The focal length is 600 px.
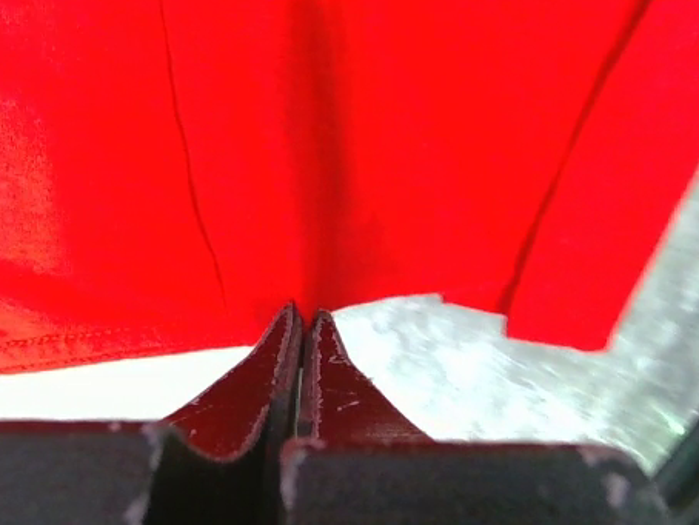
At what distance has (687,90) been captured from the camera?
15.2 cm

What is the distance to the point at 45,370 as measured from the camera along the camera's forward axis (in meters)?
0.18

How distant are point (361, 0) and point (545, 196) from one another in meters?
0.07

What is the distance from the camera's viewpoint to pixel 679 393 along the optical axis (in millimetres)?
206

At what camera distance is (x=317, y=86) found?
14.9 centimetres

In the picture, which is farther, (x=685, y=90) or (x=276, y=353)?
(x=685, y=90)

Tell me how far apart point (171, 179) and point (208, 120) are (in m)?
0.02

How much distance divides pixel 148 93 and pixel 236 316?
0.07 meters

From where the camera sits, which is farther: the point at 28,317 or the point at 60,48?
the point at 28,317

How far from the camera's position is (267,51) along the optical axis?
0.14 metres

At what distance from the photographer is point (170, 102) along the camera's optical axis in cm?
15.0

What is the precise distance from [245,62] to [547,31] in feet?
0.24

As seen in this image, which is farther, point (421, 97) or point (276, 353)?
point (421, 97)

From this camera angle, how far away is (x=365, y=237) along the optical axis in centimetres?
16.9

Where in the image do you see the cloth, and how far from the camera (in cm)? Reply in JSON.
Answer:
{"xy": [304, 110], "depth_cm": 15.2}

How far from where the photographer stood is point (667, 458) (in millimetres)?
222

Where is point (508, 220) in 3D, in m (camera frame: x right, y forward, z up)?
(0.044, 0.169, 0.012)

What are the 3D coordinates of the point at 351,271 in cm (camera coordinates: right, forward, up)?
(0.1, 17.4, -0.3)
